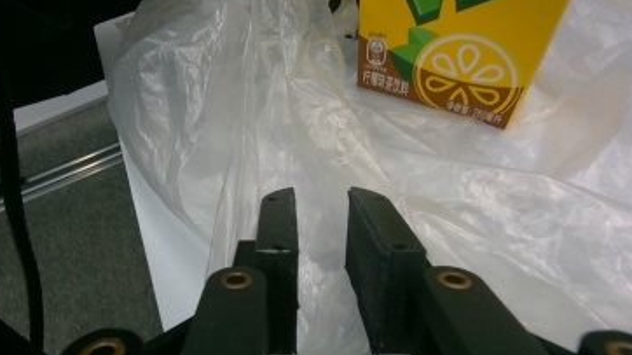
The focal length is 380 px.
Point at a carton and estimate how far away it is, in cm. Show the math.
Position in the image: (461, 46)
Edges: (358, 57), (542, 57)
Size in pixels = 542 - 358 = 184 px
True size: about 6.4 cm
Distance from the camera = focal length * true size / size in pixels = 380 * 6.4 / 184 = 13.2 cm
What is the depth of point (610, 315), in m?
0.099
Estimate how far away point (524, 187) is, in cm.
12.4
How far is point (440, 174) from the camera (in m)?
0.131
